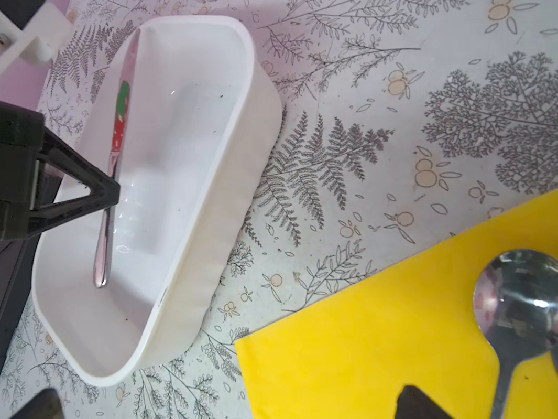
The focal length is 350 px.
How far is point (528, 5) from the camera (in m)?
0.191
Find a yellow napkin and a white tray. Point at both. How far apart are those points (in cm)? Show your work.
Yellow napkin: at (386, 392), depth ≈ 18.7 cm
White tray: at (249, 163), depth ≈ 23.9 cm
Difference in the image plane ≈ 13.9 cm
Depth difference = 23.9 - 18.7 = 5.2 cm
Straight-line distance = √(difference in the image plane² + depth difference²) = √(13.9² + 5.2²) = 14.8 cm
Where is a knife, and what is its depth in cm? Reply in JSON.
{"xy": [121, 118], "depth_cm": 29.3}
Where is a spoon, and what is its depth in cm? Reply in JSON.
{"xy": [523, 294], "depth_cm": 15.0}
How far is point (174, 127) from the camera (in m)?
0.340
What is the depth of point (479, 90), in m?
0.196
